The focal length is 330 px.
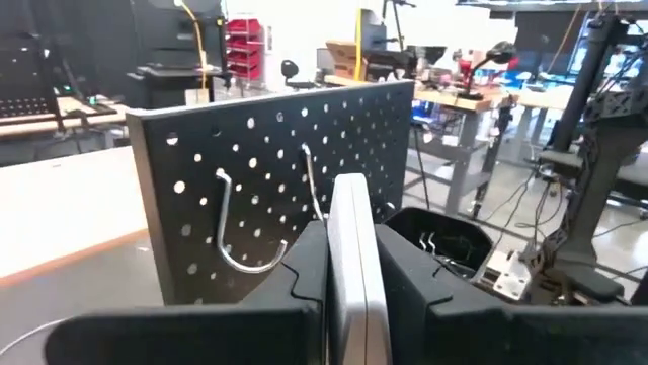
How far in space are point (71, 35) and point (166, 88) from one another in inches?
26.73

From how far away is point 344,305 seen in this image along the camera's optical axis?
67 millimetres

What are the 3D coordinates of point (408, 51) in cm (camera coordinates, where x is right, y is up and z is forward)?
(55.7, 91.2, 221.9)

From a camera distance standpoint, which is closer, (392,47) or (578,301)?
(578,301)

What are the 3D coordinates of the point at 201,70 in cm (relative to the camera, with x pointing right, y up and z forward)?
(-102.1, 94.3, 267.6)

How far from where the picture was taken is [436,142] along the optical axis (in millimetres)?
2159

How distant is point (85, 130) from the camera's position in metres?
2.120

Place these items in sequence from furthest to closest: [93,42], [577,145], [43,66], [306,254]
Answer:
1. [93,42]
2. [43,66]
3. [577,145]
4. [306,254]

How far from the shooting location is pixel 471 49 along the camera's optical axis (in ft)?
6.200

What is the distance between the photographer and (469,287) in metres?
0.066

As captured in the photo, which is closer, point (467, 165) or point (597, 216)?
point (597, 216)

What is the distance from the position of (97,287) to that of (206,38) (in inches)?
96.96

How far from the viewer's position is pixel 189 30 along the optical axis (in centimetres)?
255.4

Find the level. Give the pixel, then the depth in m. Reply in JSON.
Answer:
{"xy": [355, 274], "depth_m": 0.072}

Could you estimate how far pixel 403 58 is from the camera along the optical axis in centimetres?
226.2

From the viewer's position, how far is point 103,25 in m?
2.337

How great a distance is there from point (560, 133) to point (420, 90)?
47.24 inches

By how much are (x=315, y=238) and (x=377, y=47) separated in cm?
257.8
